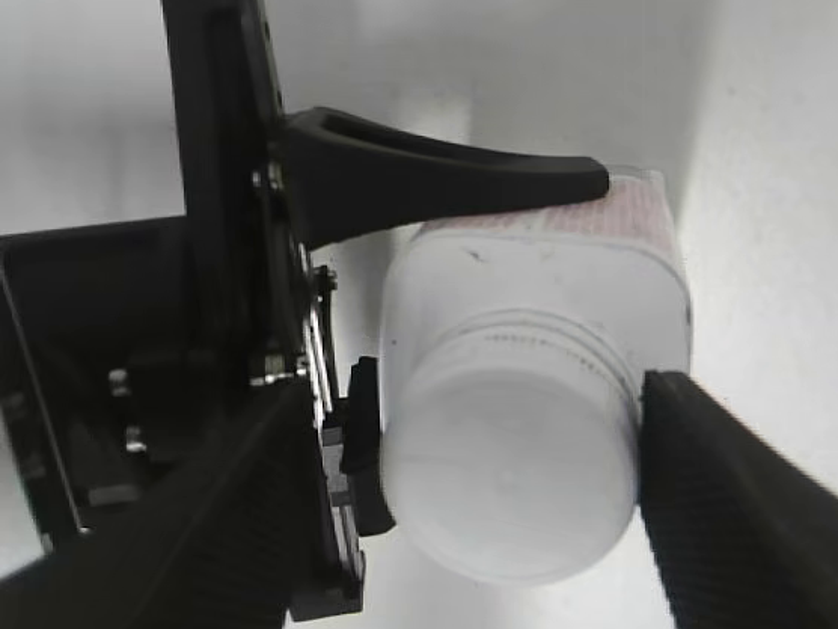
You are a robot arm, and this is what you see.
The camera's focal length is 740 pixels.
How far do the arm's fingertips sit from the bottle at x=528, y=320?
0.8 in
